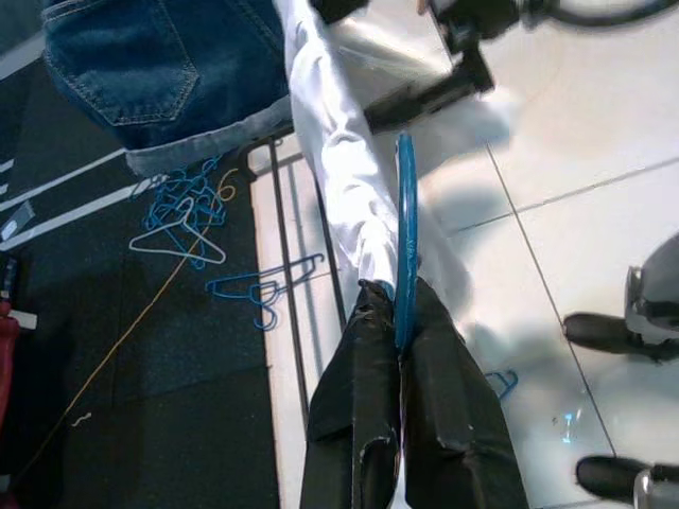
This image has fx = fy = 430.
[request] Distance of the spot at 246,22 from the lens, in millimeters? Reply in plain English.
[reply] Measured from the camera, the spot at 246,22 is 471mm away.
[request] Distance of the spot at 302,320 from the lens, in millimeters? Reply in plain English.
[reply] Measured from the camera, the spot at 302,320 is 1034mm away.
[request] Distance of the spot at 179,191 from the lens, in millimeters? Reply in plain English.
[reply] Measured from the camera, the spot at 179,191 is 1321mm away.
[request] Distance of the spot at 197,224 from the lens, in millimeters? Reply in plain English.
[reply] Measured from the camera, the spot at 197,224 is 1249mm away.
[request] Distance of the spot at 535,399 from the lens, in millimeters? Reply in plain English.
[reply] Measured from the camera, the spot at 535,399 is 810mm away.
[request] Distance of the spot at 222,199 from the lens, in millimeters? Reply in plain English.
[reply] Measured from the camera, the spot at 222,199 is 1258mm away.
